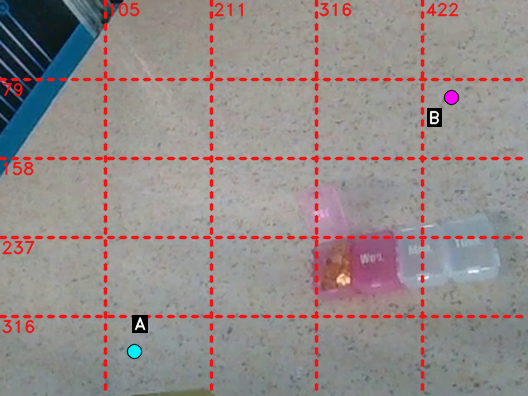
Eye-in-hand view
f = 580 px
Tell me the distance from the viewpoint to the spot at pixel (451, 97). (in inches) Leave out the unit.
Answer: 18.2
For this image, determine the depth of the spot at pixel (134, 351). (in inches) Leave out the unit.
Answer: 17.4
